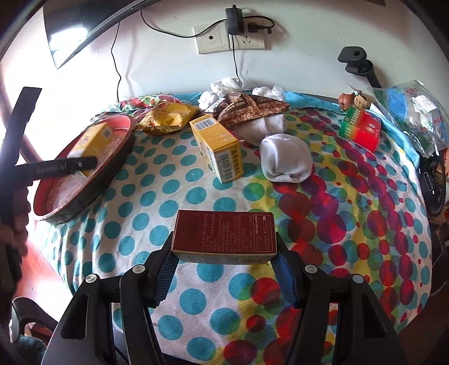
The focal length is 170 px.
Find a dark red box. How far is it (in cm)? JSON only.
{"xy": [224, 234], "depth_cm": 9.5}
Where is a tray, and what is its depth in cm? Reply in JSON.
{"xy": [93, 179], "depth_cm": 19.7}
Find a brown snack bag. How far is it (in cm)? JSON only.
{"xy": [250, 108], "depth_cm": 22.9}
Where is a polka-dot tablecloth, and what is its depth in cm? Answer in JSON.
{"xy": [351, 224], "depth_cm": 14.2}
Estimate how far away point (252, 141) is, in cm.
22.9
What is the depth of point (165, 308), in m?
0.122
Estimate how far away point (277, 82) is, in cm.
36.8
